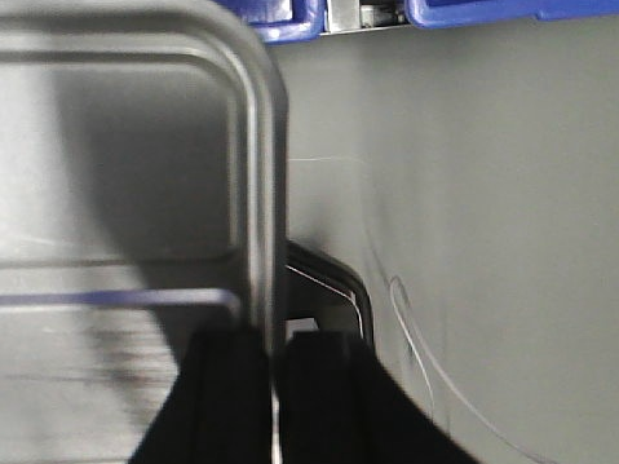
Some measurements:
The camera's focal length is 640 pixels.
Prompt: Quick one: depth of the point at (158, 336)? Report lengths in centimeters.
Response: It's 12.5 centimeters away.

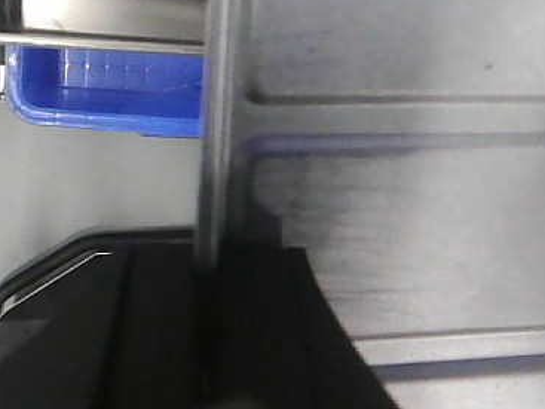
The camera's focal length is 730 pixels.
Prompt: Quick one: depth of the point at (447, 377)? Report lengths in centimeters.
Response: It's 15.9 centimeters away.

